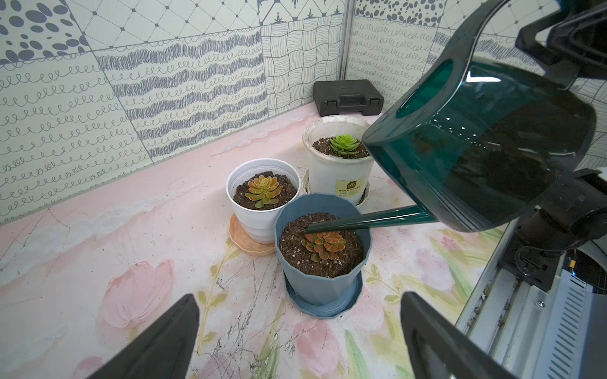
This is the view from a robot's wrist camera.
1. How far must you still advance to be level with the small white pot at (256, 221)? Write numbers in words.
Twenty-two centimetres
2. So is the green succulent at (344, 144) left of the fingers, or right of them?
Right
3. Would you say the blue pot at (319, 290) is left or right of the gripper?
Right
4. How much more forward travel do the fingers need to be level with the green succulent at (344, 144)? Write numbers in words.
Thirty-seven centimetres
5. Please report the left/right offset of the small white pot at (256, 221) from the gripper. Write numbers in words.
Seven centimetres left
